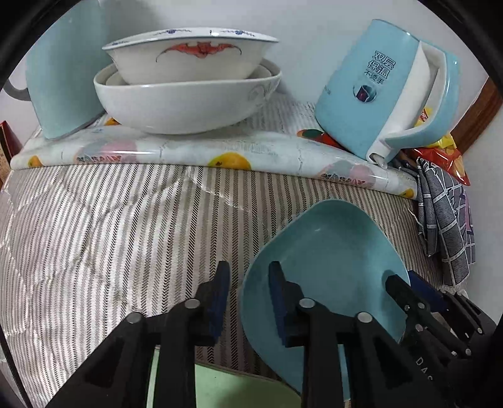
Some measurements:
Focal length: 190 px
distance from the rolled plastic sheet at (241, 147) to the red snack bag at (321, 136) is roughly 0.135 metres
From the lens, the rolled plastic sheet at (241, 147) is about 0.160 metres away.
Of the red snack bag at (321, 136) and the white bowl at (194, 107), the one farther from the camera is the red snack bag.
